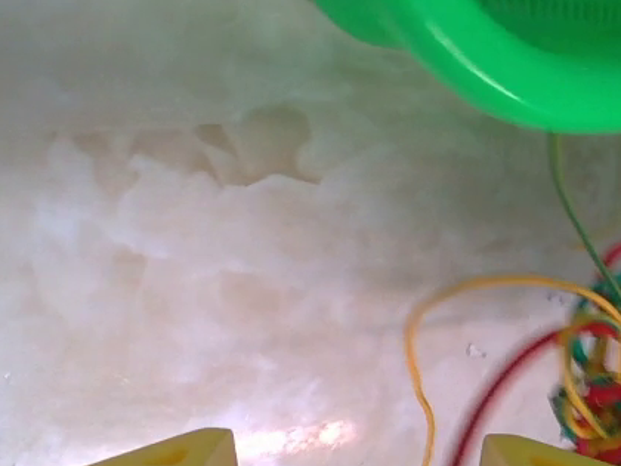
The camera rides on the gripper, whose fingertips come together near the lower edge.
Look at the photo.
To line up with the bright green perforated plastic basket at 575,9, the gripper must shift right.
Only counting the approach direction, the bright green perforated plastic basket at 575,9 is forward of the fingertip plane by 20.6cm.
